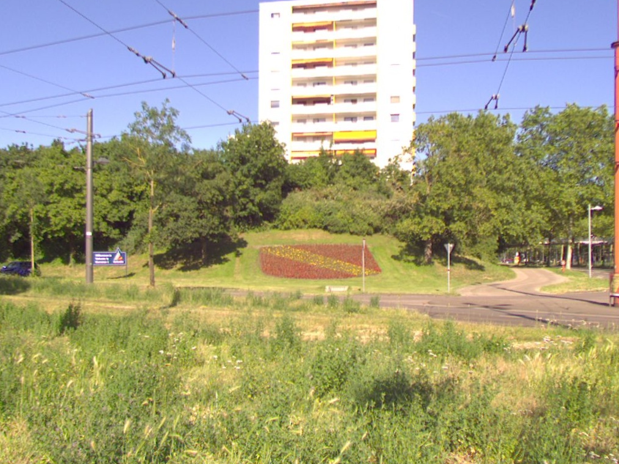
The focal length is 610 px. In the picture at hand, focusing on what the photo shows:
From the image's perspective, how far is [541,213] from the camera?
79330mm

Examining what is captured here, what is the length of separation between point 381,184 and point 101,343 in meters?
53.1

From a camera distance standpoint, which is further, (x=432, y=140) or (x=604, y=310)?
(x=432, y=140)

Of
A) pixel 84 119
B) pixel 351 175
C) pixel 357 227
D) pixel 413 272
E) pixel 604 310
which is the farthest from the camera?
pixel 351 175

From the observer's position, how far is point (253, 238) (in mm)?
53199

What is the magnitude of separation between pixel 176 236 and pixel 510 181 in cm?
4278

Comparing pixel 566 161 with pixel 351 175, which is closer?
pixel 351 175

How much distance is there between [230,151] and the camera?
52519 millimetres

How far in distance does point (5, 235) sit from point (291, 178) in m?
29.0

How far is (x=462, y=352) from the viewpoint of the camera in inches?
342

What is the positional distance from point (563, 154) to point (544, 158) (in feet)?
11.7

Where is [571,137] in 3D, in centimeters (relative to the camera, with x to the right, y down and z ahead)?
(3000, -1050, 7108)

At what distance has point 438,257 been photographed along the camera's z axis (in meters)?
51.5

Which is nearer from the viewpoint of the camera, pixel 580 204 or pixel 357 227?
pixel 357 227

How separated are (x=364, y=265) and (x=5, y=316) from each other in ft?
120

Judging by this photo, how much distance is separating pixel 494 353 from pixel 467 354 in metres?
0.77

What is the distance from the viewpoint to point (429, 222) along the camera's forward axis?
4435 cm

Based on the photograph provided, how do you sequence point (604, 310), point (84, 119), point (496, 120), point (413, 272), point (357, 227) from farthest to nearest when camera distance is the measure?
1. point (496, 120)
2. point (357, 227)
3. point (413, 272)
4. point (84, 119)
5. point (604, 310)

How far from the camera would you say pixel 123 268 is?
2025 inches

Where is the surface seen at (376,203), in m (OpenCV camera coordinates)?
(6.02, -2.43, 55.16)

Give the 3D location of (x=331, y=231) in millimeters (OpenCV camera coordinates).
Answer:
(1948, -52, 53461)

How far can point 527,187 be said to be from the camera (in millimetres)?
71525

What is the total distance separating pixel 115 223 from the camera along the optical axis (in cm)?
5390
